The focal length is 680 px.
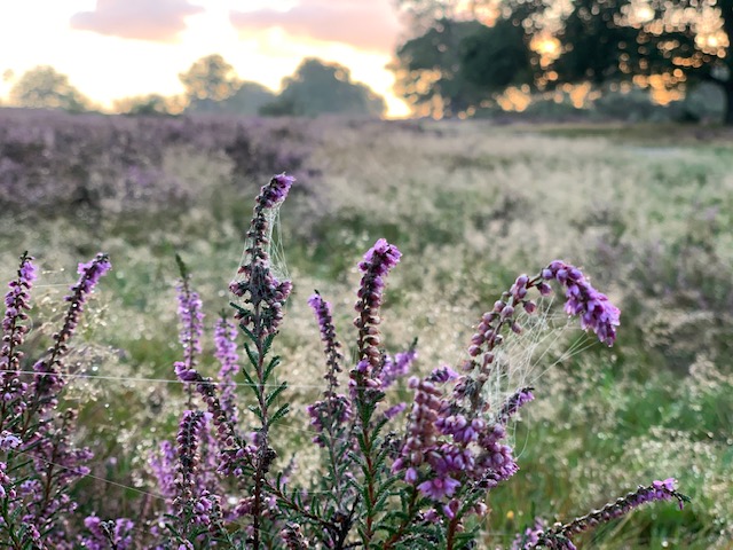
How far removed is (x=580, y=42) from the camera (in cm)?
3275

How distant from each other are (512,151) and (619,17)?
19296 millimetres

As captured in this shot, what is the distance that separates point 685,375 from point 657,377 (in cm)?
30

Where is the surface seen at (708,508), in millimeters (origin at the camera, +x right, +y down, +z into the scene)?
(1465, 999, 2896)

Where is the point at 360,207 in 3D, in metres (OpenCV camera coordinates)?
(-0.08, -0.86, 8.70)

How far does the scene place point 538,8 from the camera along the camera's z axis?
1419 inches

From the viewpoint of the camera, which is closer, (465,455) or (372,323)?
(465,455)

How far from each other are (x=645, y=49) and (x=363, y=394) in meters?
35.0

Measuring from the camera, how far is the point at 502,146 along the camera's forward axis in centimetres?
1950

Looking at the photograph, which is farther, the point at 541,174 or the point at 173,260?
the point at 541,174

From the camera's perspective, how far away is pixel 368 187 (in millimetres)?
10938

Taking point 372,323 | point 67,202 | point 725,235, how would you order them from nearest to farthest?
point 372,323 → point 725,235 → point 67,202

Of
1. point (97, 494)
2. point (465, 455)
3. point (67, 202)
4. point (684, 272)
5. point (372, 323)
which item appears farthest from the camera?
point (67, 202)

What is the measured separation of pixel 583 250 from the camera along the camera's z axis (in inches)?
256

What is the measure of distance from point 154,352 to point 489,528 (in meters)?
2.43

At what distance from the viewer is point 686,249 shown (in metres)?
6.33

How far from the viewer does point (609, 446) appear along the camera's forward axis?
11.3 feet

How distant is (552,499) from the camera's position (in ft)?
9.35

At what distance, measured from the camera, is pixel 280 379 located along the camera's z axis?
11.0 ft

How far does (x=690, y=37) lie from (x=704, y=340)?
3262 cm

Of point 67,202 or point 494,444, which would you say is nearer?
point 494,444

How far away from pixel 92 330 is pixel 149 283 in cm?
408

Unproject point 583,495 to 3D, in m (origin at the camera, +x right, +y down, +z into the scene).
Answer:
(0.90, 0.91, 2.79)
